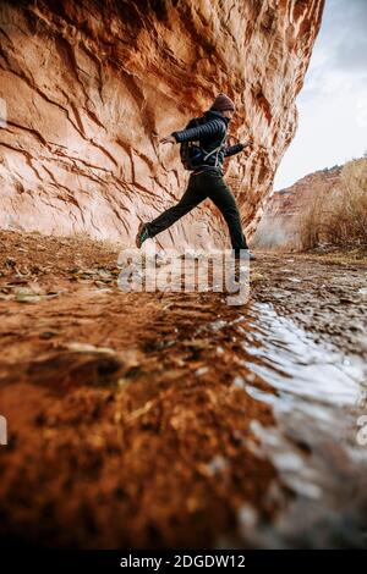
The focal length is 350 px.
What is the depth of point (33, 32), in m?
4.73
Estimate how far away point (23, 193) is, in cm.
498.3
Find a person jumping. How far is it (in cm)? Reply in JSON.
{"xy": [206, 175], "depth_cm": 349.4}
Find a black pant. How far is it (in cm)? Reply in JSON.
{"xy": [198, 196], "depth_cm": 364.1}
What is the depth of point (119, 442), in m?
1.08
